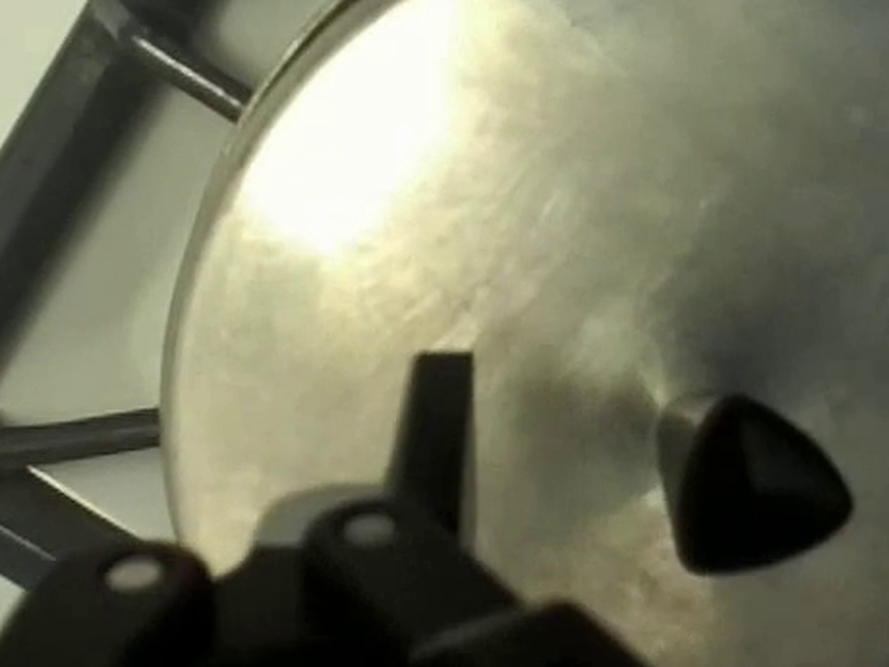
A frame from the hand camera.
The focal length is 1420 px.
Input: How distant is the silver lid at (x=752, y=120) from the dark knob at (x=762, y=486)?
(A) 5.4 cm
(B) 11.5 cm
Output: A
Input: Identify whichever of the dark knob and the silver lid lies farther from the camera.
(A) the silver lid
(B) the dark knob
Output: A
Input: will need to grip the dark knob, how wide is it
Output: 2.1 cm.
